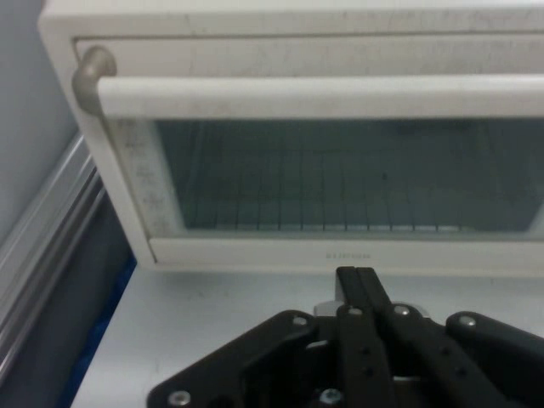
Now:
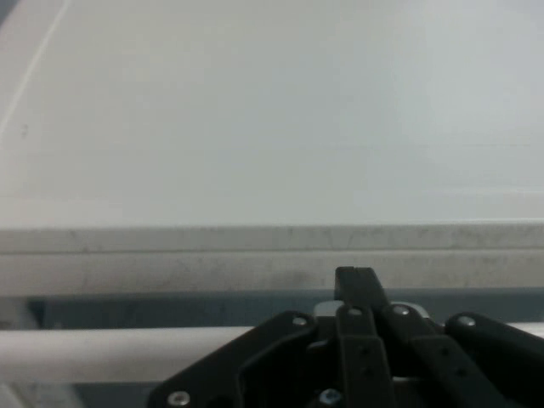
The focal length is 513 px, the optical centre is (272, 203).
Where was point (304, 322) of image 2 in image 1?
on the gripper
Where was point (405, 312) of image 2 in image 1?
on the gripper
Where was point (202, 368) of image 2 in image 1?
on the gripper
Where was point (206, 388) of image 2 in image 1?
on the gripper
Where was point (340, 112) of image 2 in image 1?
out of view
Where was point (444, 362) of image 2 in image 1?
on the gripper
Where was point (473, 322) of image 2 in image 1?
on the gripper
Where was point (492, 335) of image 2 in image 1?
on the gripper
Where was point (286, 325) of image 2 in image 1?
on the gripper
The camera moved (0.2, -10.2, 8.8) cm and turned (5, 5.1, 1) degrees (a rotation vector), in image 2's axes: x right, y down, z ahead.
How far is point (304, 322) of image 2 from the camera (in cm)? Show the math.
Same point in image 1: it moves with the camera, so can't triangulate
Depth ≈ 13.1 cm
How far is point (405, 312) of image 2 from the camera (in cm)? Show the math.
Same point in image 1: it moves with the camera, so can't triangulate
Depth ≈ 13.8 cm
